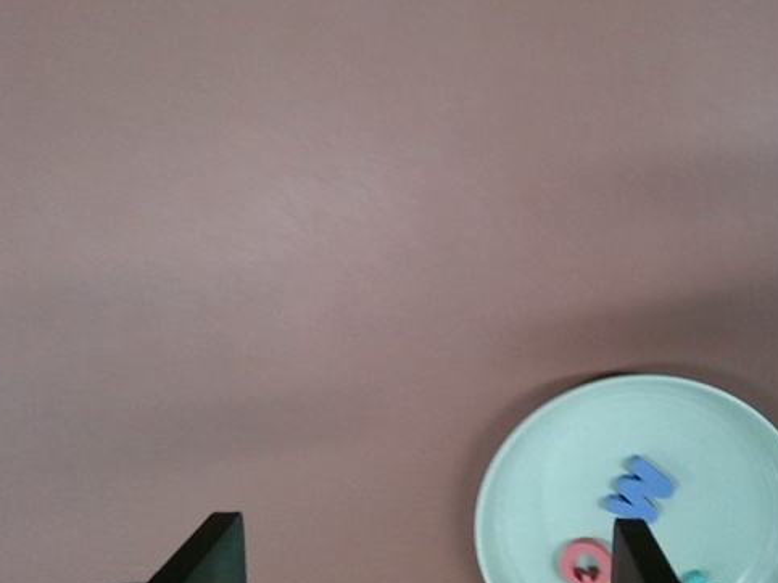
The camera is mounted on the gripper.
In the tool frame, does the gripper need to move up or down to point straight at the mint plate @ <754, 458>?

Down

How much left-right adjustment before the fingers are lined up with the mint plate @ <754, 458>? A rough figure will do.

Right by 7 inches

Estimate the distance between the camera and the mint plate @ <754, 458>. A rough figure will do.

Roughly 15 inches

